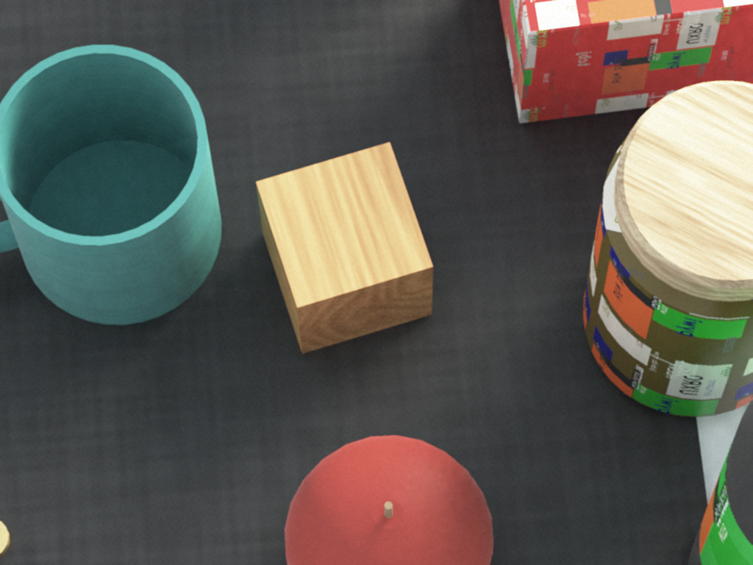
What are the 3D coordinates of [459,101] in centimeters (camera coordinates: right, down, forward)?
(3.0, -6.4, 97.3)

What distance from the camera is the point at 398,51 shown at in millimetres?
980

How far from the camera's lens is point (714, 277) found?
32.14 inches

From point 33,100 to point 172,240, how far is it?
67 mm

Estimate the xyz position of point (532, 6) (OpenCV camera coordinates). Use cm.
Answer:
(5.1, -9.1, 90.4)

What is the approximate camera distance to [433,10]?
986 millimetres

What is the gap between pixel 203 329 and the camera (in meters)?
0.94

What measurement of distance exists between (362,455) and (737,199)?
0.14 m

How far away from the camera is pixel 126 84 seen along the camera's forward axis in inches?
36.21

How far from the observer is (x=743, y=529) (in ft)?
2.61

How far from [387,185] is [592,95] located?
89 millimetres

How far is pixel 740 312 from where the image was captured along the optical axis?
83.2cm

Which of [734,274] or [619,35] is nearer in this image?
[734,274]

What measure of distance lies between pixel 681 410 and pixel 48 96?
0.23 m

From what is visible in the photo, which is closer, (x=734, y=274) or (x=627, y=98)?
(x=734, y=274)

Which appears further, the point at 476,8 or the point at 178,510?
the point at 476,8

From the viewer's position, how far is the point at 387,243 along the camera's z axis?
0.91m
